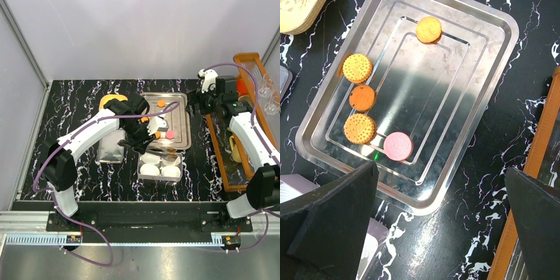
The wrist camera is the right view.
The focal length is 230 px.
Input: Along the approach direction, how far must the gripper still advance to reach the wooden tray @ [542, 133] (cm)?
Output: Close to 14.1cm.
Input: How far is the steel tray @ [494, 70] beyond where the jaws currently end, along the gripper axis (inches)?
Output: Something like 9.5in.
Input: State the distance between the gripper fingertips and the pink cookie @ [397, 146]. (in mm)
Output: That's about 218mm.
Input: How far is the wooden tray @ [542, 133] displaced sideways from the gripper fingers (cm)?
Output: Best guess: 14.9cm to the right.
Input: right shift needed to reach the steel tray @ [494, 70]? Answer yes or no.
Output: Yes.
